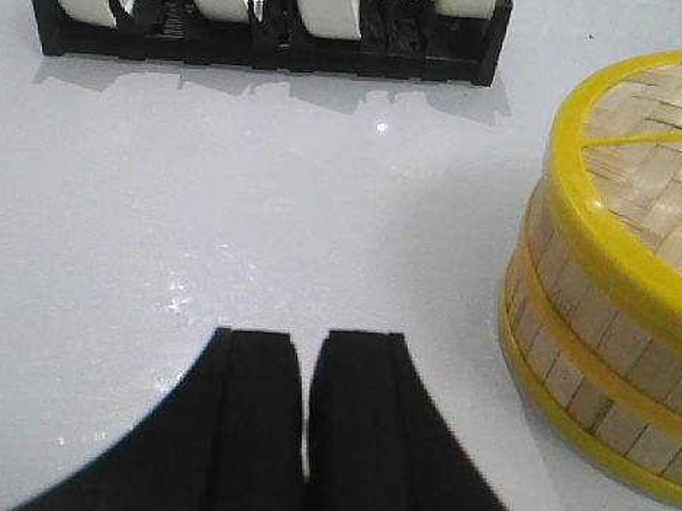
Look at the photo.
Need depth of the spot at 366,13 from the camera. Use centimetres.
66.1
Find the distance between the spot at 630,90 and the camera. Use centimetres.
38.9
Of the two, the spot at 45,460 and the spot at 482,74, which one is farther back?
spot at 482,74
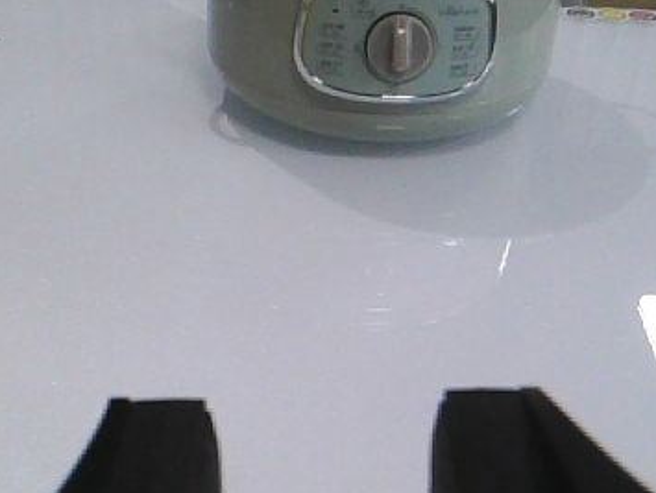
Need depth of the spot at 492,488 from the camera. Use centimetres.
9.4
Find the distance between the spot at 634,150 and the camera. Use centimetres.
62.2
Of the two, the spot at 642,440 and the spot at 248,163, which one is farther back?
spot at 248,163
